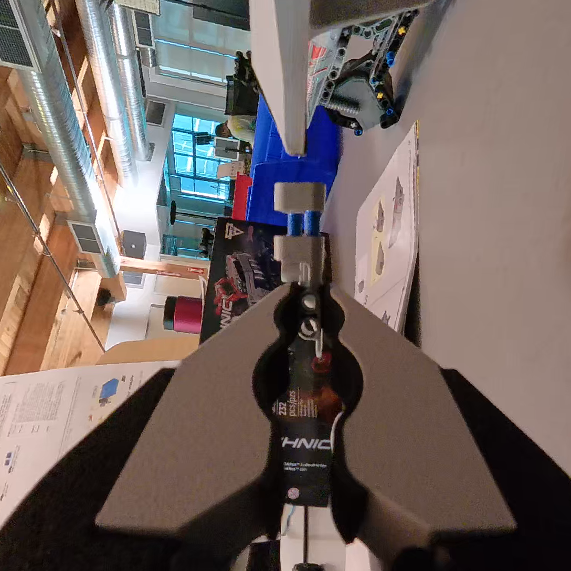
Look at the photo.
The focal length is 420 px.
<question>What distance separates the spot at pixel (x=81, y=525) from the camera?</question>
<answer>6.2 centimetres.</answer>
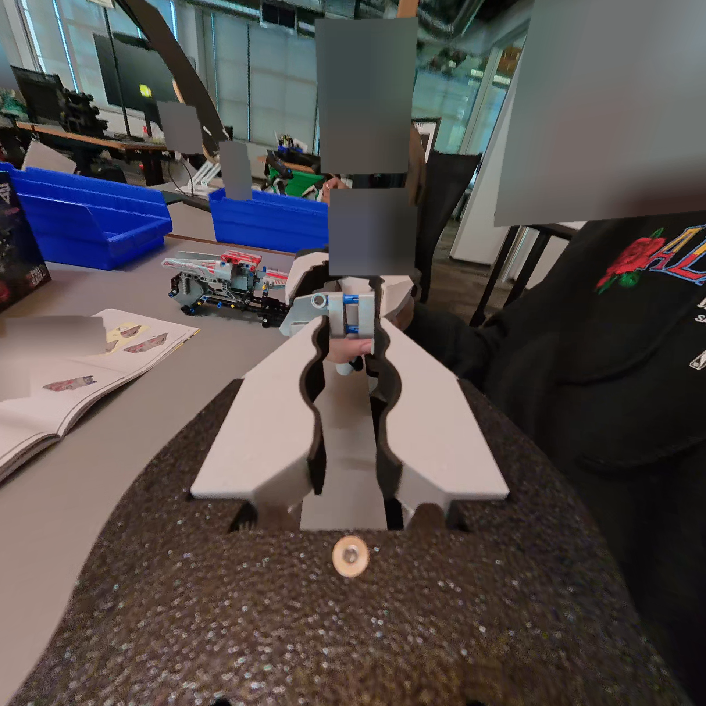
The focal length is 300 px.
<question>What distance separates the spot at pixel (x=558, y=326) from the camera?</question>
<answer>27.6 centimetres.</answer>
